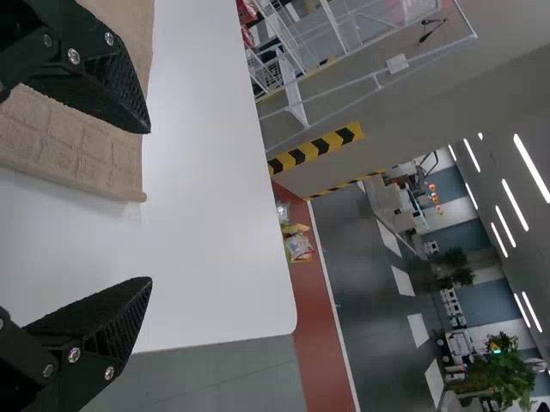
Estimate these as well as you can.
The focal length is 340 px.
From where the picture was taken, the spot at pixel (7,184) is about 0.221 metres away.
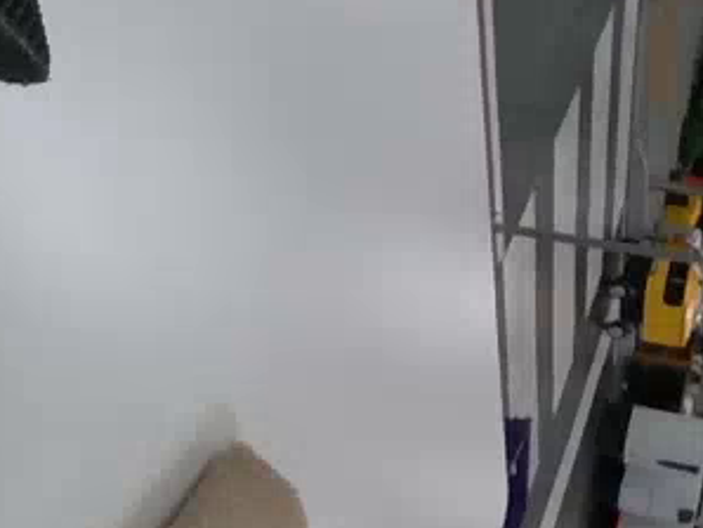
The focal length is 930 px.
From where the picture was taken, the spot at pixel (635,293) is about 7.410 metres away.
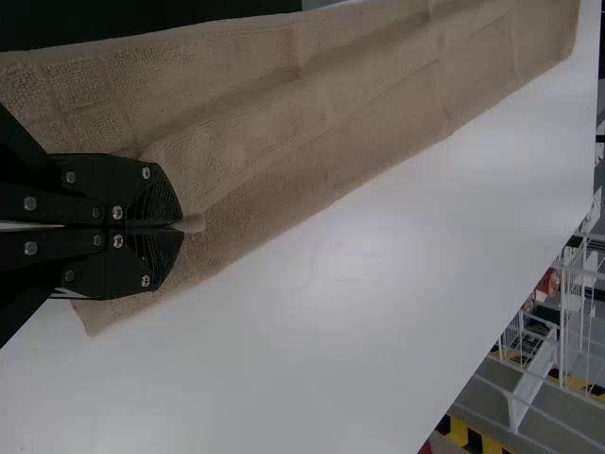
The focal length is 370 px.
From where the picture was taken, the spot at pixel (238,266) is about 0.305 metres away.
